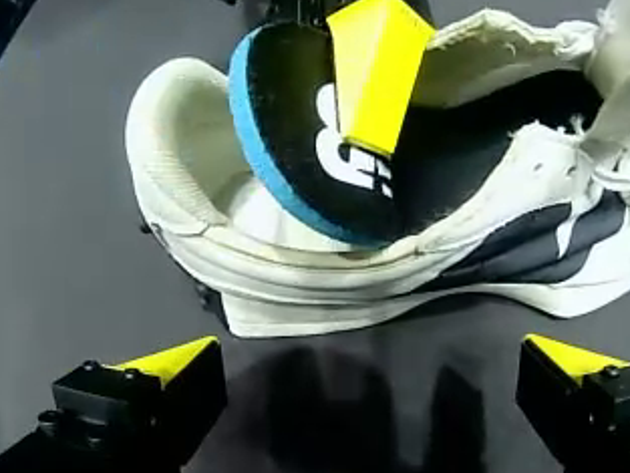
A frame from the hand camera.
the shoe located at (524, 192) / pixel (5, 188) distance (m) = 0.311
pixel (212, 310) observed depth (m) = 0.200
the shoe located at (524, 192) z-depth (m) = 0.098
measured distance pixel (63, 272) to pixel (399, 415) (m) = 0.193
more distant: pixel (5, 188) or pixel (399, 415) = pixel (5, 188)
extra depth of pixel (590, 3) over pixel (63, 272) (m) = 0.033
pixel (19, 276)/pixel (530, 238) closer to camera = pixel (530, 238)
